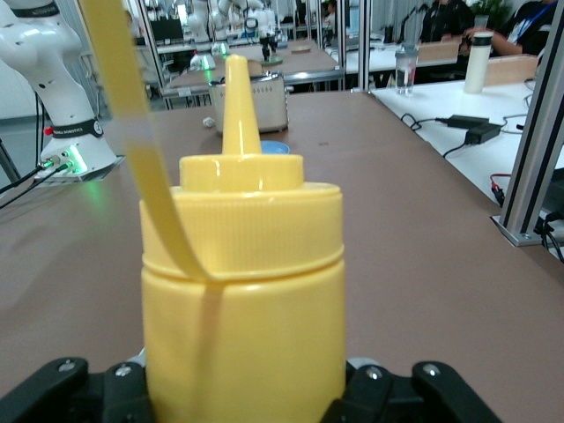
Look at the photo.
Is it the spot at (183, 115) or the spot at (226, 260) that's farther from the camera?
The spot at (183, 115).

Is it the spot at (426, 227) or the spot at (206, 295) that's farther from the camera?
The spot at (426, 227).

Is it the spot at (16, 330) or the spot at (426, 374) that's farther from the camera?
The spot at (16, 330).

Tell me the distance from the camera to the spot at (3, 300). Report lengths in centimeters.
56.3 centimeters.

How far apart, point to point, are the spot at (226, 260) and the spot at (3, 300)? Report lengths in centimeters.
68.0 centimeters.

